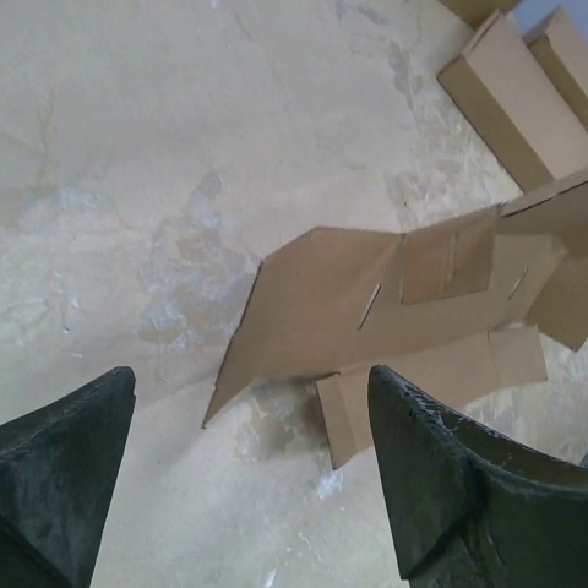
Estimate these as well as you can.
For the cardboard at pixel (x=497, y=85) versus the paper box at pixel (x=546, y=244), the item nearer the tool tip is the paper box.
